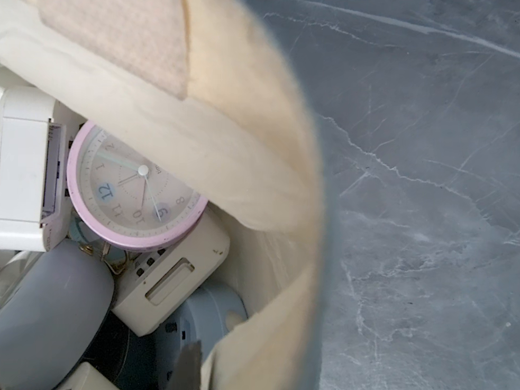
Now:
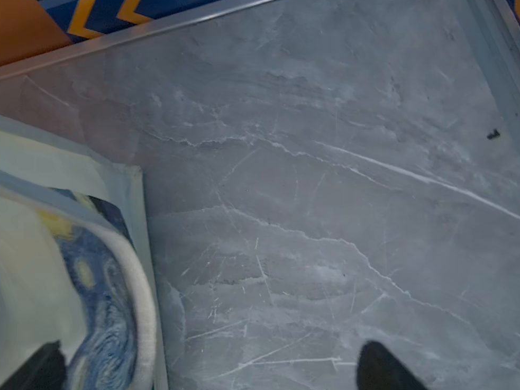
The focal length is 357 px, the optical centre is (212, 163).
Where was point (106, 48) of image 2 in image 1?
out of view
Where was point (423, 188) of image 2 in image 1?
[421, 40]
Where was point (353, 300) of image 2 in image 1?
[330, 183]
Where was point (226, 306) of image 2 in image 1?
hidden
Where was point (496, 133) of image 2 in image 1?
out of view
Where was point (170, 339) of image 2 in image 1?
hidden
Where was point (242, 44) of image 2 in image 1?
out of view
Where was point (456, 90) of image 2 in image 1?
out of view
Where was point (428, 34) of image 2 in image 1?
out of view
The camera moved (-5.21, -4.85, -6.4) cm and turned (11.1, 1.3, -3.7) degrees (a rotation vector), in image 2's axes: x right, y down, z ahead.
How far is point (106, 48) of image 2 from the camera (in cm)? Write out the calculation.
Same point in image 1: out of view, so can't triangulate
Depth by eye ≈ 53.8 cm
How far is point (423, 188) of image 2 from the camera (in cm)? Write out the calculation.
Same point in image 1: (421, 40)
Lens distortion: small, but non-square pixels can throw off triangulation
Depth by eye ≈ 37.3 cm
